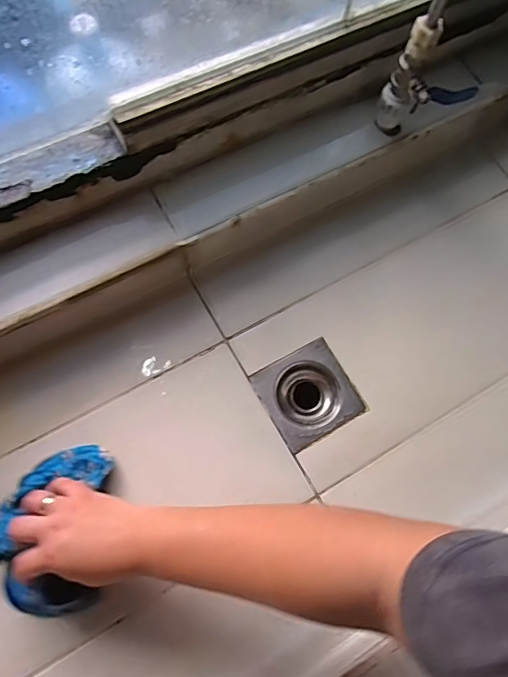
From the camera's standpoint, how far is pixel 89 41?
0.394 m

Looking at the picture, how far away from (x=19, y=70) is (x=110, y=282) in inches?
8.15

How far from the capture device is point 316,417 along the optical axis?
544mm

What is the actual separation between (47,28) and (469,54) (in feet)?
1.720

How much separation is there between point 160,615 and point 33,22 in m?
0.524

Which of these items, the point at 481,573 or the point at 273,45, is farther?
the point at 273,45

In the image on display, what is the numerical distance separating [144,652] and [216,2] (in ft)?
1.988

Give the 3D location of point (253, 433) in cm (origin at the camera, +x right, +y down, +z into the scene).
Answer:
(0.0, 10.5, 52.9)

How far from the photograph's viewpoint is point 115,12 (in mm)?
386

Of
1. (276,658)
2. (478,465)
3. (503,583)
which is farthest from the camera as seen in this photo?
(478,465)

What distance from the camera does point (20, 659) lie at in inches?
17.56

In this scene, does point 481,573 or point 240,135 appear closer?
point 481,573

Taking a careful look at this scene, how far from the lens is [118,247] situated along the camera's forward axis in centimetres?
57.3

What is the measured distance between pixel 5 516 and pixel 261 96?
50.9cm

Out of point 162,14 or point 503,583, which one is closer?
point 503,583

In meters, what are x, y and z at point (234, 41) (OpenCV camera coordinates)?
(-0.019, -0.291, 0.469)

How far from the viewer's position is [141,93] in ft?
1.512

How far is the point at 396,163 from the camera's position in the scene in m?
0.605

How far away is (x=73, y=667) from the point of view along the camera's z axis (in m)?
0.445

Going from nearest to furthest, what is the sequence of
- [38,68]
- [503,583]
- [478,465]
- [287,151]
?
[503,583] → [38,68] → [478,465] → [287,151]

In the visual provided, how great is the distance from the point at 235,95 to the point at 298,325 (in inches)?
10.35

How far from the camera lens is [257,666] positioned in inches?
17.95

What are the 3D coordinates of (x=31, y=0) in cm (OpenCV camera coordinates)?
(-16.0, -24.3, 34.4)
